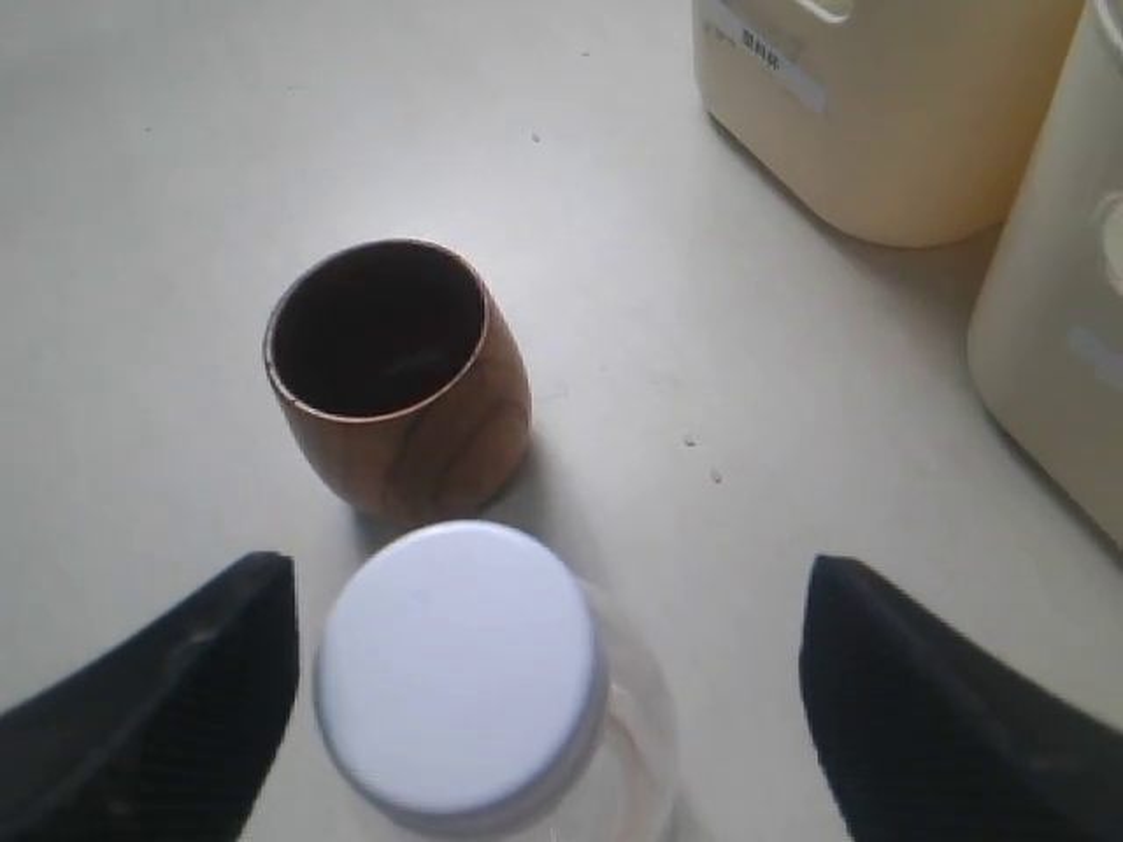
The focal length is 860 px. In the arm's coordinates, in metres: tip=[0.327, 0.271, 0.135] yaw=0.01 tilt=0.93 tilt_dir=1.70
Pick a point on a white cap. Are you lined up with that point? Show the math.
White cap: pixel (460, 665)
Spot straight below the gripper: (555, 615)
Error right in the image ≈ -0.012 m
Error up in the image ≈ -0.008 m
Image right, in the arm's axes = (cos(yaw), sin(yaw)) = (cos(0.01), sin(0.01)) = (1.000, 0.010)
Image up, in the arm's axes = (-sin(yaw), cos(yaw)) = (-0.010, 1.000)
Move = error right × image right + error up × image up = -0.012 × (1.000, 0.010) + (-0.008) × (-0.010, 1.000) = (-0.012, -0.008) m
Goal = tip + move = (0.327, 0.271) + (-0.012, -0.008) = (0.315, 0.263) m
Distance to move = √((-0.012)² + (-0.008)²) = 0.014 m
Lined up (within 0.02 m)? 0.014 < 0.02, so yes
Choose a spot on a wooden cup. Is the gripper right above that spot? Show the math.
Wooden cup: pixel (400, 378)
Spot straight below the gripper: (555, 615)
Error right in the image ≈ -0.072 m
Error up in the image ≈ 0.122 m
Image right, in the arm's axes = (cos(yaw), sin(yaw)) = (cos(0.01), sin(0.01)) = (1.000, 0.010)
Image up, in the arm's axes = (-sin(yaw), cos(yaw)) = (-0.010, 1.000)
Move = error right × image right + error up × image up = -0.072 × (1.000, 0.010) + 0.122 × (-0.010, 1.000) = (-0.073, 0.121) m
Goal = tip + move = (0.327, 0.271) + (-0.073, 0.121) = (0.254, 0.392) m
Distance to move = √((-0.073)² + 0.121²) = 0.141 m
Lined up (within 0.02 m)? 0.141 ≥ 0.02, so no
